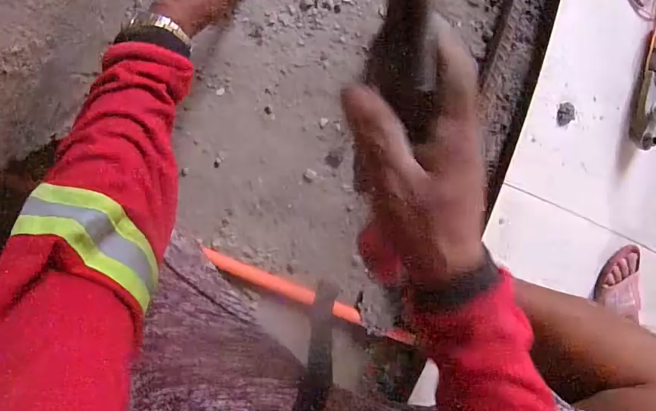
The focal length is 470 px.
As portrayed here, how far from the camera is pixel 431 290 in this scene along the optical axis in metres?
0.268

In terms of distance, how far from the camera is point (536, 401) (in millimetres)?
272

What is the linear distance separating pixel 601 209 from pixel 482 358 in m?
0.565

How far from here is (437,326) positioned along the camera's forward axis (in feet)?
0.885

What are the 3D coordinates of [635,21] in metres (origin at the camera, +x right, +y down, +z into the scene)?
(0.517, -0.326, 0.625)

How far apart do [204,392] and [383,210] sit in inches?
9.13

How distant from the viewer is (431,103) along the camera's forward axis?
0.767ft

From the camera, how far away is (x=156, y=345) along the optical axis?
0.362 meters

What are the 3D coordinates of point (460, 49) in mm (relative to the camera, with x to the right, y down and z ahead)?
(69, -82, 228)

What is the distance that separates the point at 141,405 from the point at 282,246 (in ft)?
1.093

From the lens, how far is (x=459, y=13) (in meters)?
0.629

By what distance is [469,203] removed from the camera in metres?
0.255

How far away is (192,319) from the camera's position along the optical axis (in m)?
0.376

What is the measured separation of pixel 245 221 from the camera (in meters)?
0.641

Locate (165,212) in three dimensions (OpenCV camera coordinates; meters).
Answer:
(-0.130, 0.004, 0.362)
